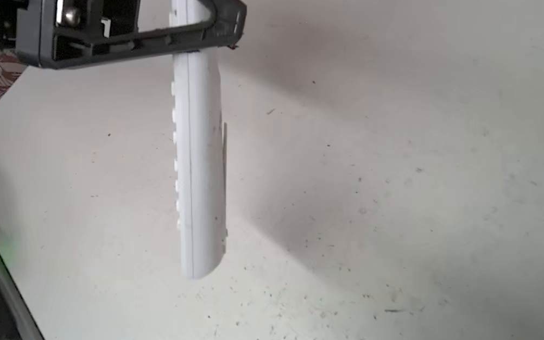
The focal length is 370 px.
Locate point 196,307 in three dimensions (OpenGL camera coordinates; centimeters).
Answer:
(-6.1, -10.2, -28.4)

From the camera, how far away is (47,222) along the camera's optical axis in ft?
1.250

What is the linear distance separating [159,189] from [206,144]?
19.0 cm

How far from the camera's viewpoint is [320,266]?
0.269 meters

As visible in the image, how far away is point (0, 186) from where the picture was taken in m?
0.437

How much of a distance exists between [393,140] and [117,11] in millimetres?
213

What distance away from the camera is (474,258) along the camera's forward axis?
0.795 feet

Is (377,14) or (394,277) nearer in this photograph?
(394,277)

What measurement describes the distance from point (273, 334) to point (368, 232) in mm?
96

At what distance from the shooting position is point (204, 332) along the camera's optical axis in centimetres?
27.4

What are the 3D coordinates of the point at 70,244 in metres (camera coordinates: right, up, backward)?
(-0.208, -0.072, -0.356)

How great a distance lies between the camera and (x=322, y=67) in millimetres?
349

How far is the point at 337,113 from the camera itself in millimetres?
321

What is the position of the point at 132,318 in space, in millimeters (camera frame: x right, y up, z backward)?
(-119, -118, -298)

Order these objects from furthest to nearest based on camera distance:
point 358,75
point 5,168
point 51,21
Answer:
point 5,168
point 358,75
point 51,21

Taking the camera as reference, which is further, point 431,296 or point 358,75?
point 358,75

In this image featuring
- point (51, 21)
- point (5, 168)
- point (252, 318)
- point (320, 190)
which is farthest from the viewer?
point (5, 168)

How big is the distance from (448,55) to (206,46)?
227 mm

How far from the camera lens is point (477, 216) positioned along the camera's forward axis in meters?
0.253

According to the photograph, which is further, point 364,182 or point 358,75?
point 358,75

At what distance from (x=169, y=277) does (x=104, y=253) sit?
82mm

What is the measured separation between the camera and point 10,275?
369mm
